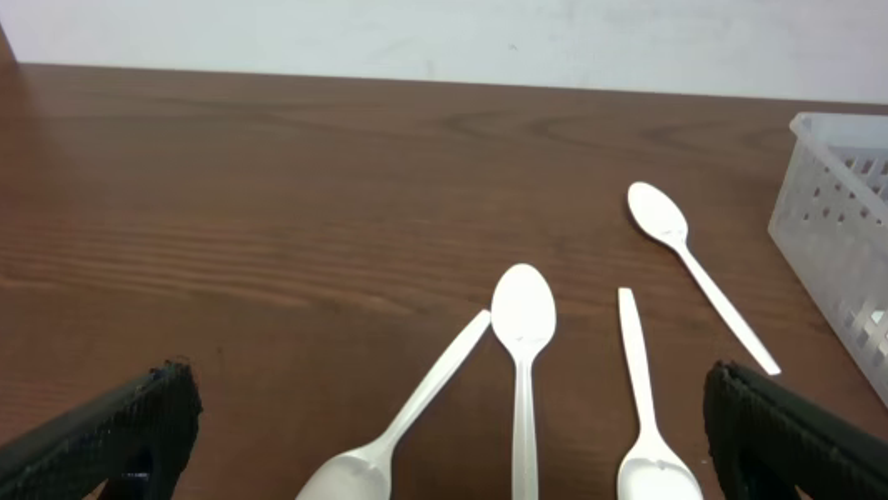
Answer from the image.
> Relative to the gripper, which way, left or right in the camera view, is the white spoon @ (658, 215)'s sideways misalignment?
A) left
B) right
B
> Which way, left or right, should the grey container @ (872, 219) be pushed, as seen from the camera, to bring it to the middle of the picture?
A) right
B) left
B
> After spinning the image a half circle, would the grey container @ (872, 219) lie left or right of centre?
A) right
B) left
B
